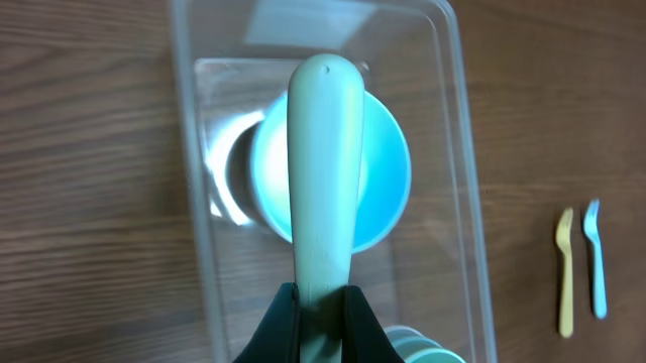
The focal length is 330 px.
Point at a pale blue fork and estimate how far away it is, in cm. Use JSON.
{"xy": [590, 230], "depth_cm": 43.4}
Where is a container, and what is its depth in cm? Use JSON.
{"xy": [245, 40], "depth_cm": 24.2}
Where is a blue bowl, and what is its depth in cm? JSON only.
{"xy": [385, 179], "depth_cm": 25.5}
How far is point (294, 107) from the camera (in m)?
0.078
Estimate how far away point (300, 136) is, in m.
0.079
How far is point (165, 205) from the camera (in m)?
0.241
